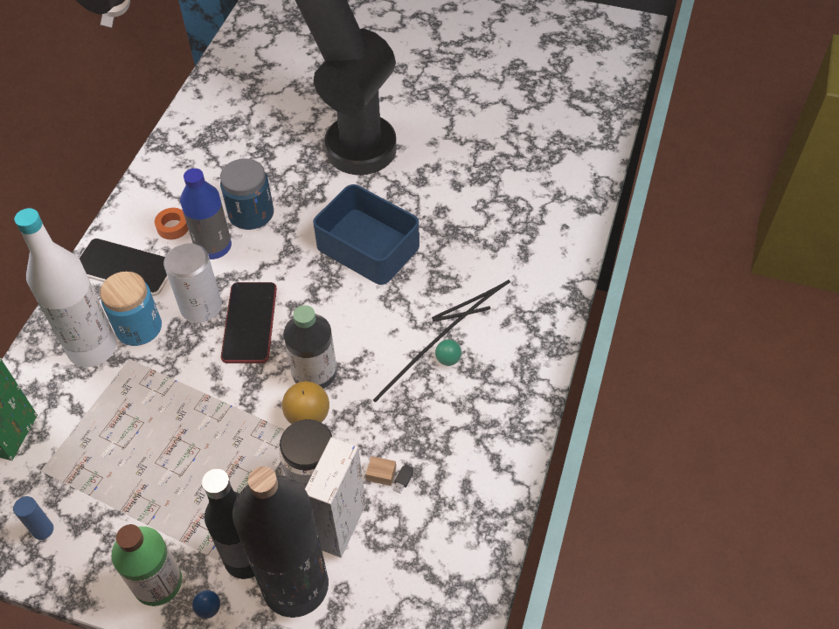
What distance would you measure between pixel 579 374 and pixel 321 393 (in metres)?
1.27

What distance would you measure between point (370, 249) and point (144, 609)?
0.66m

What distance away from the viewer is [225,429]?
144.3 cm

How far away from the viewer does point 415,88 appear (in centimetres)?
185.7

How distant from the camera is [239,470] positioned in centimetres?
140.5

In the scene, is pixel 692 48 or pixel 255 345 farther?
pixel 692 48

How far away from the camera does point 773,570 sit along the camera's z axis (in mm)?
2251

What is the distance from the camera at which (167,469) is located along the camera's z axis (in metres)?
1.41

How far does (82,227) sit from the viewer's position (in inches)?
112.74

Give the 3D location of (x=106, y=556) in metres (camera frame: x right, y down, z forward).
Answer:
(-0.419, 0.324, 1.334)

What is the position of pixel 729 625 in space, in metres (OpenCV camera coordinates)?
(0.678, 0.680, 2.180)

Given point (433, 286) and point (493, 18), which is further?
point (493, 18)

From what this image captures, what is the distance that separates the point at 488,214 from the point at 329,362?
41.5 centimetres

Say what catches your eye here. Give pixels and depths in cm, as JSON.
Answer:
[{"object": "block", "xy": [381, 471], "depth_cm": 137.9}, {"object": "phone", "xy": [249, 322], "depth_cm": 154.2}]

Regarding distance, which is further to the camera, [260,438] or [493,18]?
[493,18]

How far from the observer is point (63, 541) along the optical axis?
1346mm

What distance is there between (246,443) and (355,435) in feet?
0.52

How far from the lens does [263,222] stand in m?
1.65
